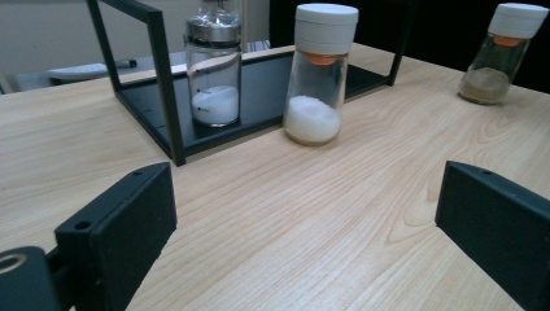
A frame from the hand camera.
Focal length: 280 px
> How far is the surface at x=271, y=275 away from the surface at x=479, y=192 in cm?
13.6 cm
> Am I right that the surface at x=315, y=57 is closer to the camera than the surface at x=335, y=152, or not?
yep
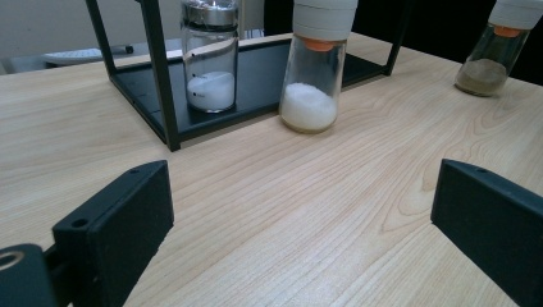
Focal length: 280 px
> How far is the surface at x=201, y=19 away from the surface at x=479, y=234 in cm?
26.0 cm
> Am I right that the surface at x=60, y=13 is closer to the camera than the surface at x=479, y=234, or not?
nope
